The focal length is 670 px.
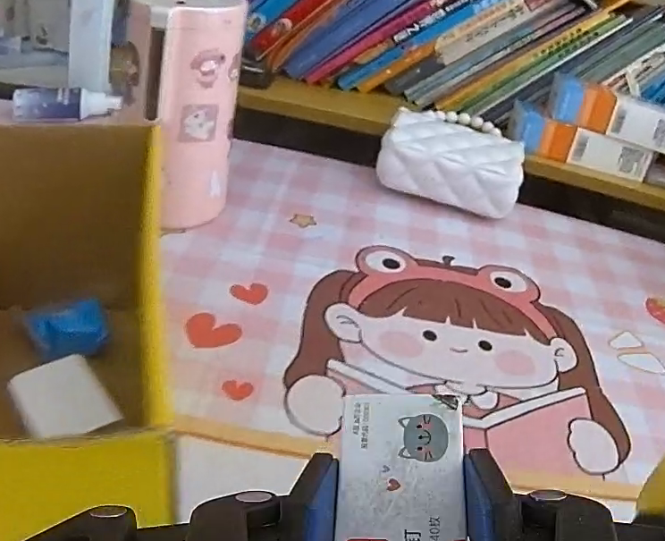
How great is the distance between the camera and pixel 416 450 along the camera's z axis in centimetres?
12.9

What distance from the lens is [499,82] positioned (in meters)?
0.650

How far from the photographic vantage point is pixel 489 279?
0.492 metres

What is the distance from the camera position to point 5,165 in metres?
0.320

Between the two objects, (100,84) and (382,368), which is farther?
(100,84)

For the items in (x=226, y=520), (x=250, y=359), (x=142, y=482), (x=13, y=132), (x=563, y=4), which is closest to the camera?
(x=226, y=520)

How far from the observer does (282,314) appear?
41.4 cm

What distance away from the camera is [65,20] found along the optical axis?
0.756 m

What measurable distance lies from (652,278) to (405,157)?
0.246 m

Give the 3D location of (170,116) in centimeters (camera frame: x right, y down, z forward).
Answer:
(-10.8, -10.1, 42.5)

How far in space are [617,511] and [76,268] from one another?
12.82 inches

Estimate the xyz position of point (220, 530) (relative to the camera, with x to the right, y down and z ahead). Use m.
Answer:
(-0.016, 0.035, 0.086)

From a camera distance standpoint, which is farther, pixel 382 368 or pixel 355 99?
pixel 355 99

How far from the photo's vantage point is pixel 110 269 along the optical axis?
0.368 m

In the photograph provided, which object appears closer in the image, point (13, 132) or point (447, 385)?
point (13, 132)

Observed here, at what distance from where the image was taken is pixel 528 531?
92mm

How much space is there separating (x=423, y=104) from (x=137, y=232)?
16.15 inches

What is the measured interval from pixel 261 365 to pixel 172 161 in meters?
0.163

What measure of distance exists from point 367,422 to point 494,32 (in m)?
0.595

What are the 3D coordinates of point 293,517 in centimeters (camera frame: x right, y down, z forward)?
(-0.7, 3.8, 10.0)

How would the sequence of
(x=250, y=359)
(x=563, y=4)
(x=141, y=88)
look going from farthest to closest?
(x=563, y=4), (x=141, y=88), (x=250, y=359)

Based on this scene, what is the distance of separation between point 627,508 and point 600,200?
394mm

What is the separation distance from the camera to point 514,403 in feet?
1.236
